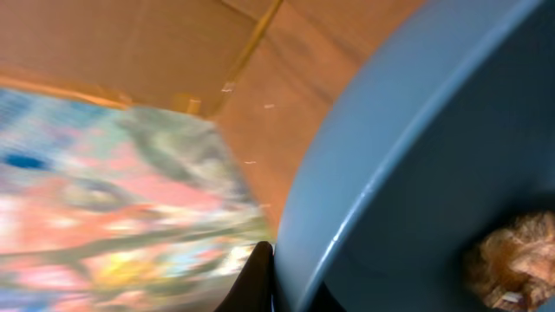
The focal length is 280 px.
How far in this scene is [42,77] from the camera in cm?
39.4

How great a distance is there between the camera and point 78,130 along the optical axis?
1.570 ft

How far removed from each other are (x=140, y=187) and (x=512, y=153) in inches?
26.74

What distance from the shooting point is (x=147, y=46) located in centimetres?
43.2

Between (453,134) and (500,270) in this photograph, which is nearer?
(453,134)

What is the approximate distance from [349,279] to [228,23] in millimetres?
455

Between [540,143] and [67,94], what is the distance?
0.541 m

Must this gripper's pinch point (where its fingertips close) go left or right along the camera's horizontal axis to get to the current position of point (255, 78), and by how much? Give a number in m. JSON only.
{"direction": "left", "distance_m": 0.042}

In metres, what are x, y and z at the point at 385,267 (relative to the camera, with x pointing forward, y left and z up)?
(0.137, -0.052, -0.054)

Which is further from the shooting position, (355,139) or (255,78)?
(255,78)

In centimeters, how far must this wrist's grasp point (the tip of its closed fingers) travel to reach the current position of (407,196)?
6.7

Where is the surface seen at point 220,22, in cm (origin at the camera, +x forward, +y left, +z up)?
(45.9, 9.7, 21.9)

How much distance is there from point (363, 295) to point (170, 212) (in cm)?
73.6

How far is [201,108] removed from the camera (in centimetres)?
56.7

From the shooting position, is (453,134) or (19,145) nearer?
(453,134)

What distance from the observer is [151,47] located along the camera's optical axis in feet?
1.430

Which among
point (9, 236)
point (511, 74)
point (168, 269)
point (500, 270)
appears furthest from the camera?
point (168, 269)

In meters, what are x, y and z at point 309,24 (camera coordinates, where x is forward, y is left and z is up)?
(0.415, -0.043, 0.196)

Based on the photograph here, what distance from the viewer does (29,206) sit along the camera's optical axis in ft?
1.761

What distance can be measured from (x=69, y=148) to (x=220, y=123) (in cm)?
26.8

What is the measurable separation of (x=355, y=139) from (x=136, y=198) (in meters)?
0.716

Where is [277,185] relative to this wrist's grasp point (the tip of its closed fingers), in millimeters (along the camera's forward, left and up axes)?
(335, 3, -9)

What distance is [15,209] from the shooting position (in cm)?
52.6

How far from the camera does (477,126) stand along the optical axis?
4.59 inches

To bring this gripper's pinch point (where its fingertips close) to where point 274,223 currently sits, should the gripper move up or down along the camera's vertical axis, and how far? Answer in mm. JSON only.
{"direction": "down", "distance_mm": 67}

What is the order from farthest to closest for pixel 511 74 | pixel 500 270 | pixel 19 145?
pixel 19 145 → pixel 500 270 → pixel 511 74

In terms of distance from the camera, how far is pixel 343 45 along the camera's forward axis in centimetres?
36.8
